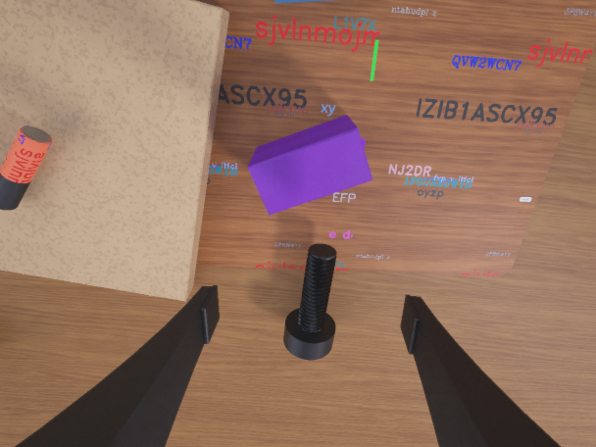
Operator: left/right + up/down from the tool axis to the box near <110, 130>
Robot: left: 11.3 cm, up: 6.7 cm
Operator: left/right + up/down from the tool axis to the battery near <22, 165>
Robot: left: 15.5 cm, up: 5.1 cm
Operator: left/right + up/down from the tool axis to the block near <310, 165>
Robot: left: 0.1 cm, up: 5.2 cm
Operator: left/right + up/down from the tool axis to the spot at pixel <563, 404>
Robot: right: 24.4 cm, down: 20.3 cm
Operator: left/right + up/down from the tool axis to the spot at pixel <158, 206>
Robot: left: 9.5 cm, up: 2.1 cm
